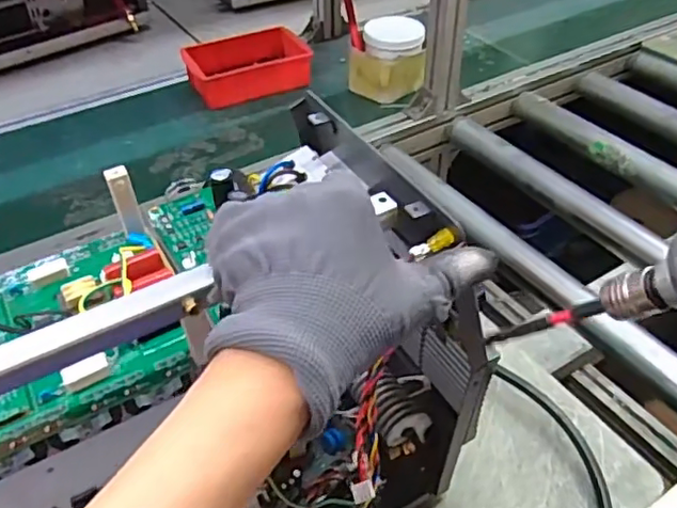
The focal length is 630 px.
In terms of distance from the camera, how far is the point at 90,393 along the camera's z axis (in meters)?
0.33

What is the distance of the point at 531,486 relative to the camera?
551 millimetres

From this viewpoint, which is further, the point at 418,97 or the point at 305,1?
the point at 305,1

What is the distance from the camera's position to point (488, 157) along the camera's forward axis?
99.0 centimetres

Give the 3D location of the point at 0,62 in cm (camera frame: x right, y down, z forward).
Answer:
(-60.5, -34.3, 113.7)

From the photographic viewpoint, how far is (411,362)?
527mm

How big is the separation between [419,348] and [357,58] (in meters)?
0.66

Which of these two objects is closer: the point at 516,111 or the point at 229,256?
the point at 229,256

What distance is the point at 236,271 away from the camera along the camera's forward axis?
288 millimetres

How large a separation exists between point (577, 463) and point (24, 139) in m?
0.90

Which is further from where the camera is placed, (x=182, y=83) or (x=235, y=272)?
(x=182, y=83)

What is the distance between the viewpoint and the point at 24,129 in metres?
1.01

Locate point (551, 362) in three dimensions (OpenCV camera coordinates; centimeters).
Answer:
(31.7, 16.1, 94.6)

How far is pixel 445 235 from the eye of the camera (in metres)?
0.35

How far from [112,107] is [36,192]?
0.22 metres

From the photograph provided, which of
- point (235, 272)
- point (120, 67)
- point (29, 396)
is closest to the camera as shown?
point (235, 272)

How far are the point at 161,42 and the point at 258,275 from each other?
3.611 feet

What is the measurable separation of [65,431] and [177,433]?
116 millimetres

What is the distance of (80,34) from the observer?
1207mm

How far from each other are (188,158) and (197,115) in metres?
0.11

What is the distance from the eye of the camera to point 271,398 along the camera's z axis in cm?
24.4

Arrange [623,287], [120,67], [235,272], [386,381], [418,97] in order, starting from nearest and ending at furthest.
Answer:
[623,287] < [235,272] < [386,381] < [418,97] < [120,67]

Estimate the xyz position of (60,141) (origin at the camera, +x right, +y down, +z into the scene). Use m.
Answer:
(-0.432, -0.175, 0.987)
